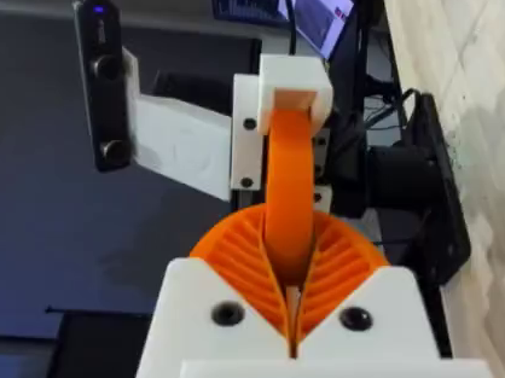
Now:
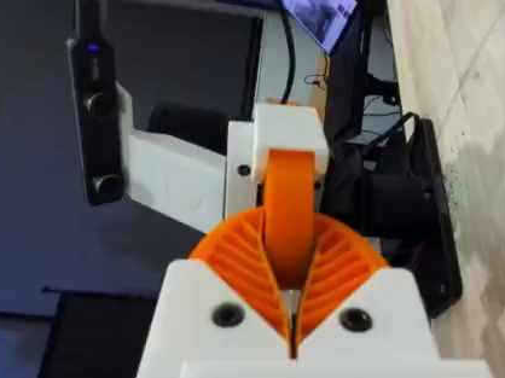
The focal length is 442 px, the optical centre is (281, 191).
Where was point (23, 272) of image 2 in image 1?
[25, 293]
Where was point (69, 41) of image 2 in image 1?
[75, 4]
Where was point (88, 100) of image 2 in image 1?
[95, 64]
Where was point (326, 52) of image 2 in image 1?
[325, 58]
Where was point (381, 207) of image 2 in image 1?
[385, 175]
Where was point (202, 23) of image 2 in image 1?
[202, 46]
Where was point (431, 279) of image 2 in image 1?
[440, 240]
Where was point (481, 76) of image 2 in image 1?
[479, 39]
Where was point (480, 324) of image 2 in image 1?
[487, 281]
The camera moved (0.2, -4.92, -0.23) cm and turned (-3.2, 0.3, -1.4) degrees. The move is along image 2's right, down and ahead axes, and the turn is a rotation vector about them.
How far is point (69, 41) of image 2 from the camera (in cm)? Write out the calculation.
Same point in image 1: (75, 4)
Lens distortion: small
With the camera's turn undone = (75, 4) rotated by (3.2, -0.3, 1.4) degrees = (72, -32)
Parallax in y = -32 - 41 = -73 px
Pixels from centre = -32 - 191 = -223 px
Depth = (focal length * move down - pixels from centre * move ahead) / parallax = (442 * (-4.92) - (-223) * (-0.23)) / (-73) = (-2174.64 - 51.29) / (-73) = -2225.93 / (-73) = 30.5 cm
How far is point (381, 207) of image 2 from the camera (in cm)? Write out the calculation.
Same point in image 1: (385, 175)
Lens distortion: small
With the camera's turn undone = (385, 175) rotated by (3.2, -0.3, 1.4) degrees = (384, 153)
Parallax in y = 153 - 207 = -54 px
Pixels from centre = 153 - 191 = -38 px
Depth = (focal length * move down - pixels from centre * move ahead) / parallax = (442 * (-4.92) - (-38) * (-0.23)) / (-54) = (-2174.64 - 8.74) / (-54) = -2183.38 / (-54) = 40.4 cm
